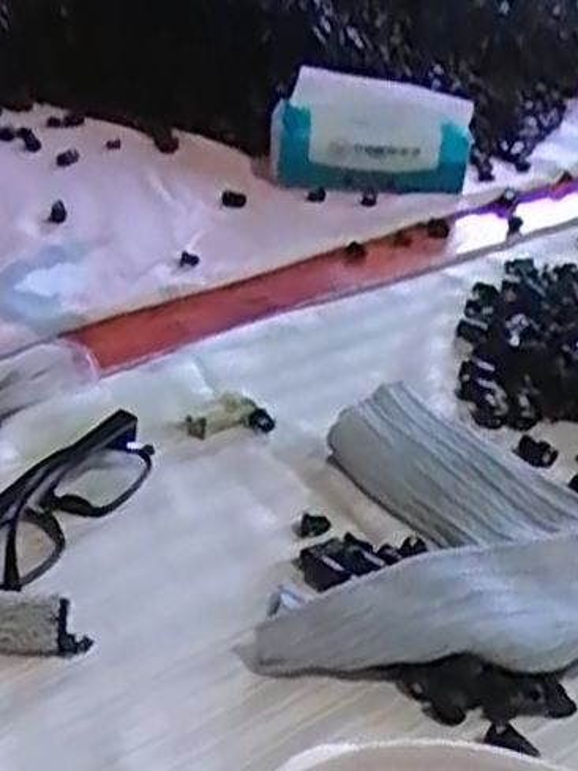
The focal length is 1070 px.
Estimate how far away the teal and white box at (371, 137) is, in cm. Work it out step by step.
Edge pixels: (270, 124), (471, 140)
True span: about 16.2 cm
Span in the image = sqrt((471 - 270)^2 + (140 - 124)^2) = 202 px
Depth = focal length * true span / span in the image = 1070 * 16.2 / 202 = 85.8 cm
